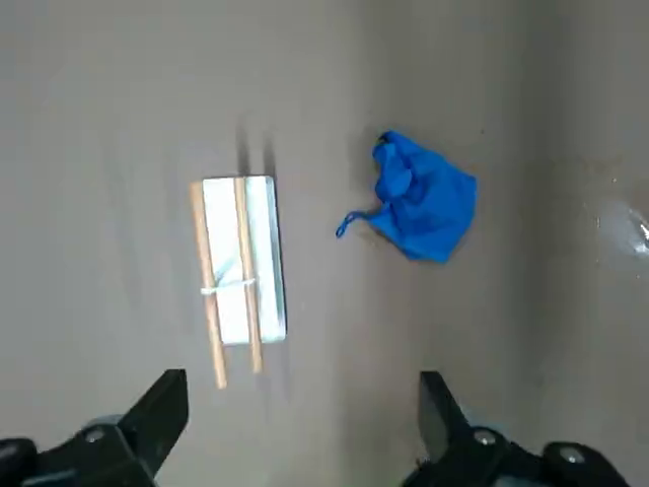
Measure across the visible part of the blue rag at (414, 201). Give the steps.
True size ≈ 13.1 cm
Edges: (395, 244), (437, 153)
Apparent size = sqrt((437 - 395)^2 + (244 - 153)^2) = 100 px
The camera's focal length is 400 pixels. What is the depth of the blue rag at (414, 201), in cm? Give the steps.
Distance from the camera = focal length * true size / apparent size = 400 * 13.1 / 100 = 52.4 cm
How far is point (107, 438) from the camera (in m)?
0.099
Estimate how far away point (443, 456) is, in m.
0.094
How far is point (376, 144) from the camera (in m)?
0.533
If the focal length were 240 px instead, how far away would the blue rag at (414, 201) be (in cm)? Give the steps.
Distance from the camera = focal length * true size / apparent size = 240 * 13.1 / 100 = 31.4 cm
